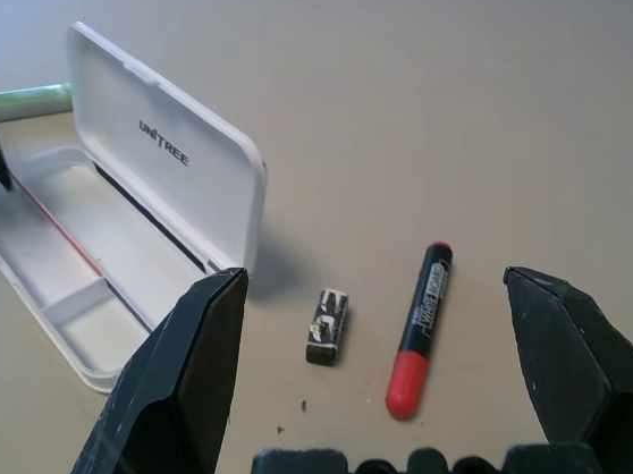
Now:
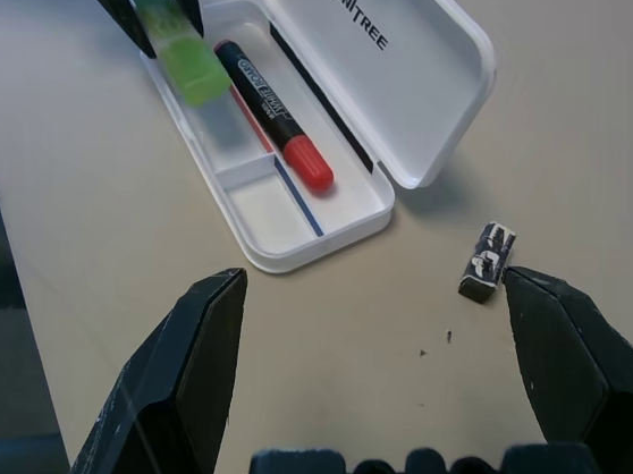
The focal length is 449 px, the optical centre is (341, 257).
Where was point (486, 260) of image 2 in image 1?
[322, 324]
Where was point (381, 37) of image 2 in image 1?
[183, 156]
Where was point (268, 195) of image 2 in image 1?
[105, 318]
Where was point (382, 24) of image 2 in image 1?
[180, 144]
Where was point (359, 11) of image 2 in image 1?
[161, 138]
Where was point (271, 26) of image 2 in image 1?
[95, 165]
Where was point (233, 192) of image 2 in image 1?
[67, 324]
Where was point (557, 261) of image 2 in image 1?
[392, 309]
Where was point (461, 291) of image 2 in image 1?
[307, 358]
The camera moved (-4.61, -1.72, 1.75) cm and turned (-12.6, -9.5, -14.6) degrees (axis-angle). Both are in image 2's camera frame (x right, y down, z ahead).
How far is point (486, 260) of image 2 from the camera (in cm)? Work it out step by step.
Match in image 1: (322, 324)
Lens distortion: small
Without the rotation = (322, 324) rotated by (12.6, 9.5, 14.6) degrees = (392, 228)
Disparity in x = 392 − 486 = -94 px
Pixels from centre = 392 − 341 = 51 px
Depth = (focal length × move right − pixels from centre × move ahead) / disparity = (449 × (-4.61) − 51 × 1.75) / (-94) = (-2069.89 − 89.25) / (-94) = -2159.14 / (-94) = 23.0 cm
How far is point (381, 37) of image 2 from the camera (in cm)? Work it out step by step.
Match in image 1: (183, 156)
Lens distortion: small
Without the rotation = (183, 156) rotated by (12.6, 9.5, 14.6) degrees = (297, 22)
Disparity in x = 297 − 381 = -84 px
Pixels from centre = 297 − 341 = -44 px
Depth = (focal length × move right − pixels from centre × move ahead) / disparity = (449 × (-4.61) − (-44) × 1.75) / (-84) = (-2069.89 − (-77)) / (-84) = -1992.89 / (-84) = 23.7 cm
